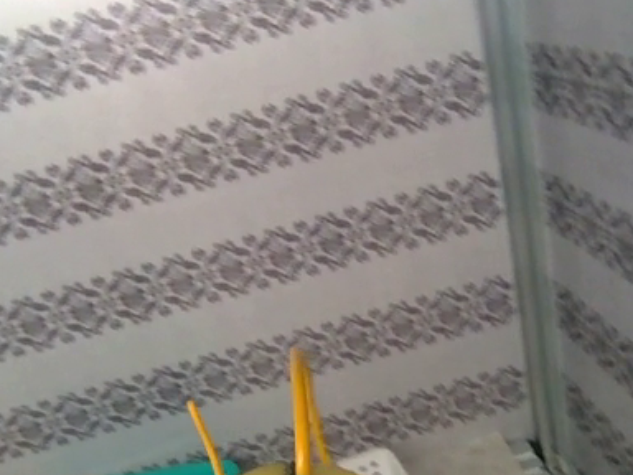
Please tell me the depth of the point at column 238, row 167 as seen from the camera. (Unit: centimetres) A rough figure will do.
70cm
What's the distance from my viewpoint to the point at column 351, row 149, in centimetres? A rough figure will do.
71cm
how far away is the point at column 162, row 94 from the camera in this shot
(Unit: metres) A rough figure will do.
0.67m
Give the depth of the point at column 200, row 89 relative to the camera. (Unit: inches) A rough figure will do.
26in
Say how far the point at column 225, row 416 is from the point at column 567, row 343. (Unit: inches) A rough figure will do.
17in
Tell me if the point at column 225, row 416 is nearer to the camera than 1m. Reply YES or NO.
YES
